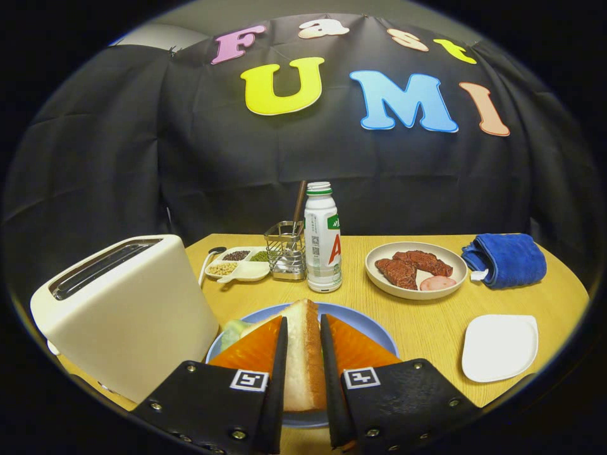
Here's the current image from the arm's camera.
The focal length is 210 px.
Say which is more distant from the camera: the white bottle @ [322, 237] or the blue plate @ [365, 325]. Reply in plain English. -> The white bottle, it's more distant.
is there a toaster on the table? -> yes, there's a cream-colored toaster on the left side.
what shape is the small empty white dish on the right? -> square with rounded corners
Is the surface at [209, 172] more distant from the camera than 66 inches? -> nope
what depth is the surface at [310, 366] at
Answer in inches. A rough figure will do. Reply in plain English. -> Roughly 3 inches from the viewpoint.
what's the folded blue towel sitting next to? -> it's next to the bowl with the dark reddish meat-looking food in it.
